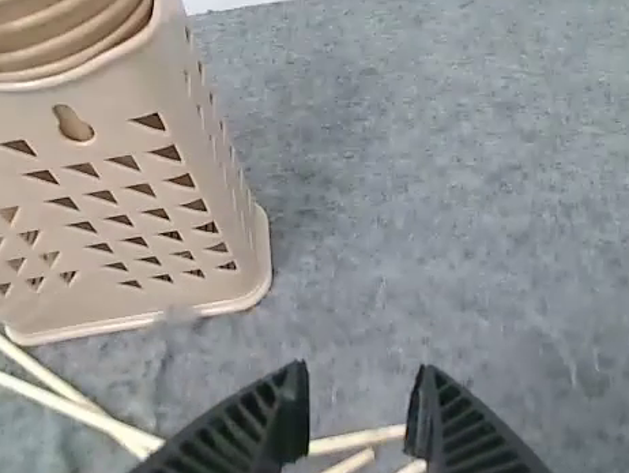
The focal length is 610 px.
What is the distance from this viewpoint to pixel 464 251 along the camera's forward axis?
326 mm

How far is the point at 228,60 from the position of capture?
46.3cm

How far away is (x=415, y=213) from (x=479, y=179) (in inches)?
1.70

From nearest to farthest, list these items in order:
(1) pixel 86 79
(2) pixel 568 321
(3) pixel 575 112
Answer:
(1) pixel 86 79, (2) pixel 568 321, (3) pixel 575 112

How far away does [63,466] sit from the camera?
0.292 m

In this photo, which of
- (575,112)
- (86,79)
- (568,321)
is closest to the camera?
(86,79)

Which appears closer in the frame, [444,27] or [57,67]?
[57,67]

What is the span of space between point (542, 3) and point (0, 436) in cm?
42.5

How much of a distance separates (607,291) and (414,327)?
97 mm

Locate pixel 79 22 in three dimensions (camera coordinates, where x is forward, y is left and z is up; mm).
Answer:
(211, 76, 69)

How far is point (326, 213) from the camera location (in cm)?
35.9

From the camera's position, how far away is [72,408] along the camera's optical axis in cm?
31.0

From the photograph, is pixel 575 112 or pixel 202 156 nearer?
pixel 202 156

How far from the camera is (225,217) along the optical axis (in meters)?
0.282

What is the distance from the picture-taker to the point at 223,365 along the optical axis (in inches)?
12.34

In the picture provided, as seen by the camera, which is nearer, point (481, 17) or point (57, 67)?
point (57, 67)

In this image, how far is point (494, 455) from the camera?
96mm

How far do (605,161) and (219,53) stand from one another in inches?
11.08

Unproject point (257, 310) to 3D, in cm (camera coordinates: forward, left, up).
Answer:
(32.9, 3.0, -3.9)

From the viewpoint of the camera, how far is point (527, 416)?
26.9 cm

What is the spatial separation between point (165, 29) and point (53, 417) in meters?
0.198

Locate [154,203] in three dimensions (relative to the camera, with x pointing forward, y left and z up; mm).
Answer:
(266, 67, 14)

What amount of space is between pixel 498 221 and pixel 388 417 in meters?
0.125
